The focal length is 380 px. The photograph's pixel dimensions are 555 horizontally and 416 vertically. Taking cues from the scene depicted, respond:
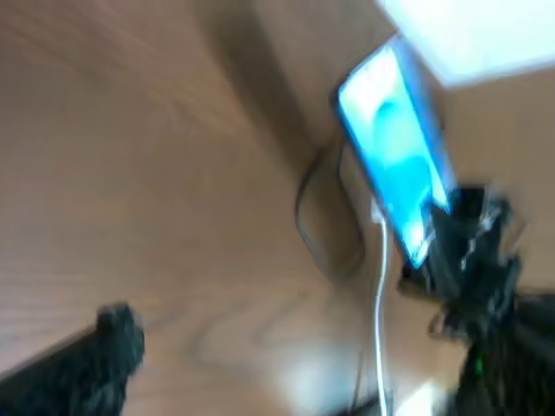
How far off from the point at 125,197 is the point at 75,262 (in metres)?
0.06

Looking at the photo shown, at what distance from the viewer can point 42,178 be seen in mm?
273

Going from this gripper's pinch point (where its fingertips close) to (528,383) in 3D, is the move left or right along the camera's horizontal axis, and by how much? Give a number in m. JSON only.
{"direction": "right", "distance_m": 0.043}

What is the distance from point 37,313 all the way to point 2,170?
0.322 feet

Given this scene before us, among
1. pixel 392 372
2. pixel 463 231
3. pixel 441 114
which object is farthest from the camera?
pixel 441 114

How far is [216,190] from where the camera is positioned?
1.278ft

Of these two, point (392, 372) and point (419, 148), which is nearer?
point (419, 148)

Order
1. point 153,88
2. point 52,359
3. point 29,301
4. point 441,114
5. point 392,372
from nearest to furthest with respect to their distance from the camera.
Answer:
point 52,359 → point 29,301 → point 153,88 → point 392,372 → point 441,114

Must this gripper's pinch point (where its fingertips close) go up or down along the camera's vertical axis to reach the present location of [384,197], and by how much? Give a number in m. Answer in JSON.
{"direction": "up", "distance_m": 0.042}

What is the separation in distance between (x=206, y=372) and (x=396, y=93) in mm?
312

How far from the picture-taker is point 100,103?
0.996ft

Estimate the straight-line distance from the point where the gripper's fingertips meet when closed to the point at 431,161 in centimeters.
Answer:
22.9

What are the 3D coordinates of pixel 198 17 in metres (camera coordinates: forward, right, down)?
(0.375, -0.077, -0.187)

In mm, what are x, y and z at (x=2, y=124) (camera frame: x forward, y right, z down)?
(257, -176, -54)

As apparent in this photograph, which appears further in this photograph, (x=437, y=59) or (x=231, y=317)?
(x=437, y=59)

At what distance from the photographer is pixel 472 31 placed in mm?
785

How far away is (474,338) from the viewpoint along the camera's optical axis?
34.2 cm

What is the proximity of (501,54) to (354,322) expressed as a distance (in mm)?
738

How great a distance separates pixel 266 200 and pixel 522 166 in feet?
2.44

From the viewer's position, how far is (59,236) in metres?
0.28

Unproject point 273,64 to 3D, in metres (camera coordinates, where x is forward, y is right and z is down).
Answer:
(0.459, -0.004, -0.175)

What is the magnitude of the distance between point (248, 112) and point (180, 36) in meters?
0.10

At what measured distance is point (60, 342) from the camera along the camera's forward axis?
0.28 m

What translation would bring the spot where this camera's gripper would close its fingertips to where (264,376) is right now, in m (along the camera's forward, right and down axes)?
(0.346, -0.023, 0.163)

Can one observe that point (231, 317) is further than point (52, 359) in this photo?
Yes

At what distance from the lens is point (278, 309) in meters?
0.46

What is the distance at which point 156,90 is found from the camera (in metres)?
0.34
